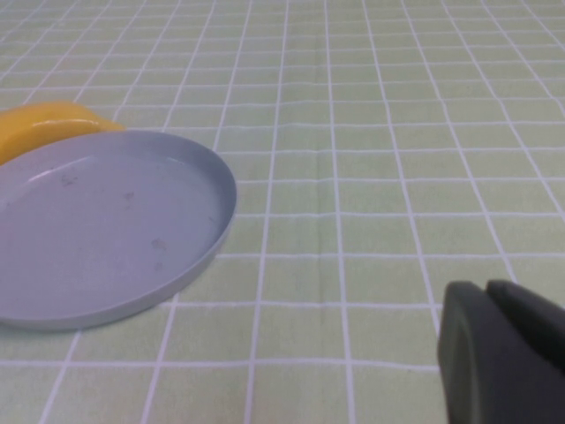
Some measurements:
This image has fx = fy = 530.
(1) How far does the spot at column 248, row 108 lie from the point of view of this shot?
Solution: Roughly 49.8 cm from the viewpoint.
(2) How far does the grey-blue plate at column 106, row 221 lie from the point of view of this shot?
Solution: Roughly 36.3 cm from the viewpoint.
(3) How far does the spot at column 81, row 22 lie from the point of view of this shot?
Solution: Roughly 70.8 cm from the viewpoint.
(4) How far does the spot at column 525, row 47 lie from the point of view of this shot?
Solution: Roughly 58.7 cm from the viewpoint.
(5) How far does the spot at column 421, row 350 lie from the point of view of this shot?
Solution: Roughly 28.1 cm from the viewpoint.
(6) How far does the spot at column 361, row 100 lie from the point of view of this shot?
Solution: Roughly 49.9 cm from the viewpoint.
